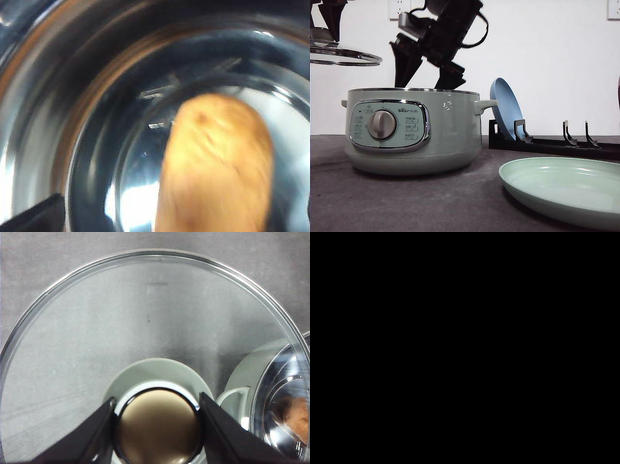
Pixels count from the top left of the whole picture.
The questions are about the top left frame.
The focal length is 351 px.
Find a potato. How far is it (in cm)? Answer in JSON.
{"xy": [214, 194], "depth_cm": 14.5}
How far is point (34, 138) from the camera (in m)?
0.167
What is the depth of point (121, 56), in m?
0.185
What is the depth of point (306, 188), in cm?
20.8
